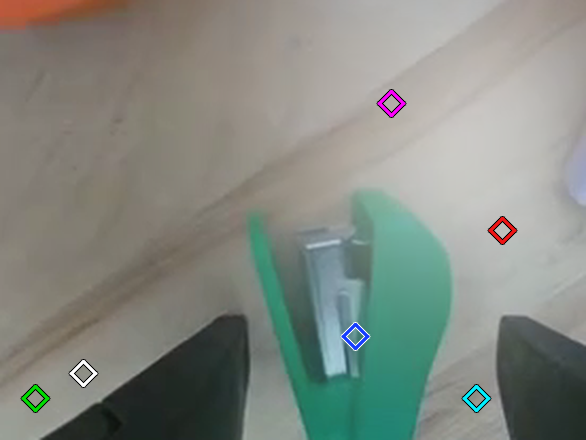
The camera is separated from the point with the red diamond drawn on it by 4.0 in.
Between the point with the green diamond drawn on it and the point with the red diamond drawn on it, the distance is 2.9 in.
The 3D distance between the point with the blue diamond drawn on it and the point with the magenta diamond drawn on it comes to 1.3 in.
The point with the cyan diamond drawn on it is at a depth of 4.4 in.
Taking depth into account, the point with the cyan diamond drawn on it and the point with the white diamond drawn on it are 2.4 in apart.
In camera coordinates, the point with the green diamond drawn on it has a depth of 4.0 in.
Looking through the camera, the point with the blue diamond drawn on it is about 3.5 in away.
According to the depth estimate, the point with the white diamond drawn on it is 4.0 in from the camera.
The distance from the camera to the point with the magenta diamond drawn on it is 3.7 in.
